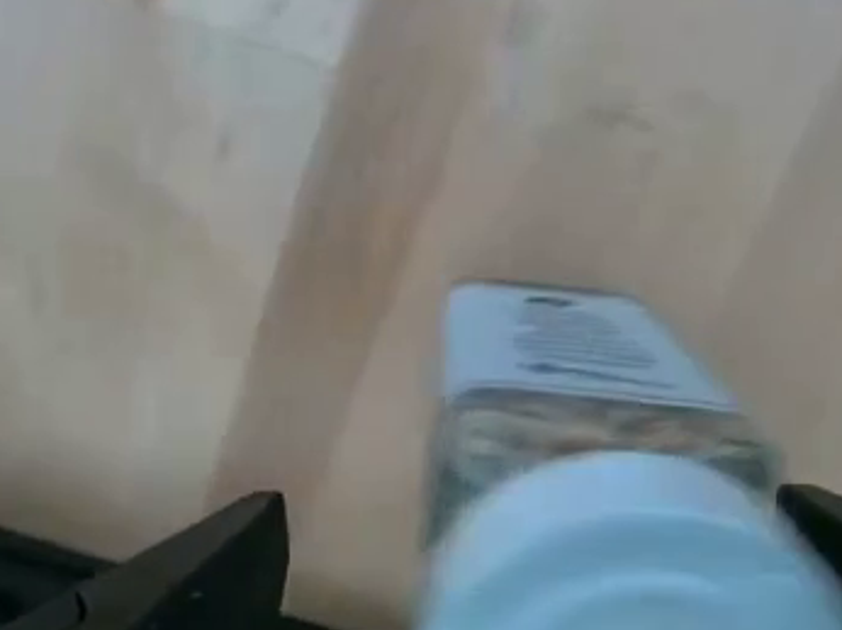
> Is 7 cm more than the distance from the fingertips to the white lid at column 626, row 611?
Yes
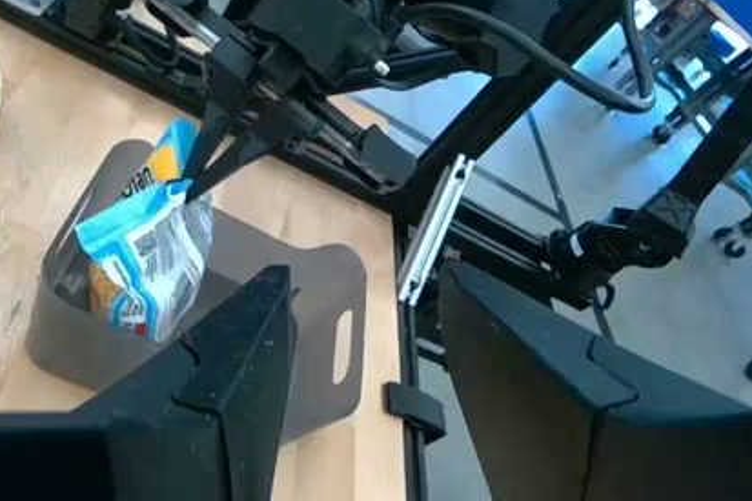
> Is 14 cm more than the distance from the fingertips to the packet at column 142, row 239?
No
